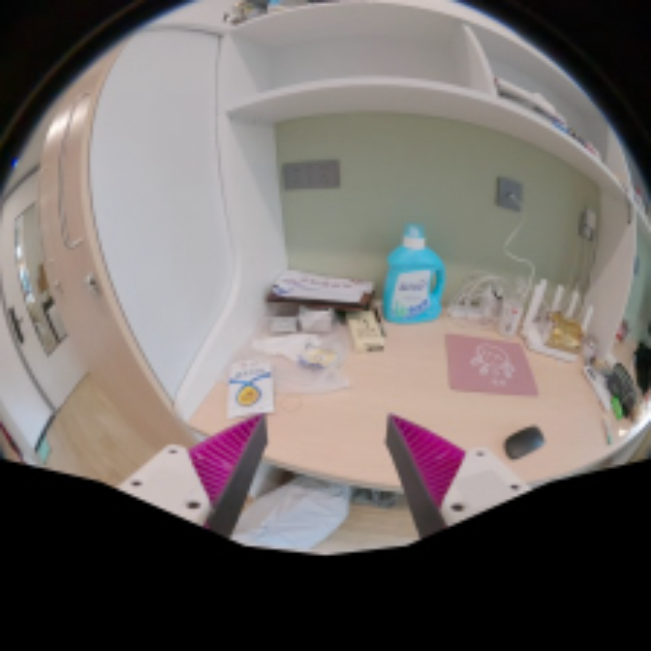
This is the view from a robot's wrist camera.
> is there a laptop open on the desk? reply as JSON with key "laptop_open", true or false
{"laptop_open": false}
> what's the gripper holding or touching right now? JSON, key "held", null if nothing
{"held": null}
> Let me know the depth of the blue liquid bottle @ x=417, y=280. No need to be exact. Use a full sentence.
The camera sees the blue liquid bottle @ x=417, y=280 at a depth of 635mm.
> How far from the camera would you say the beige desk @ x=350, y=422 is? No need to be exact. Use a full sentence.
From where the picture was taken, the beige desk @ x=350, y=422 is about 458mm away.
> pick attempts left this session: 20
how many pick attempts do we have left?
There are 20 pick attempts left this session.
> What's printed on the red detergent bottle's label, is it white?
The label is mostly white, but the bottle is blue, not red.
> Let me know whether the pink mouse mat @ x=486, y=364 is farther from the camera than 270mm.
Yes.
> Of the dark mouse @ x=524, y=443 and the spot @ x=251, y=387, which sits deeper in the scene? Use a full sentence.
Between the dark mouse @ x=524, y=443 and the spot @ x=251, y=387, the one lying at greater depth is the spot @ x=251, y=387.
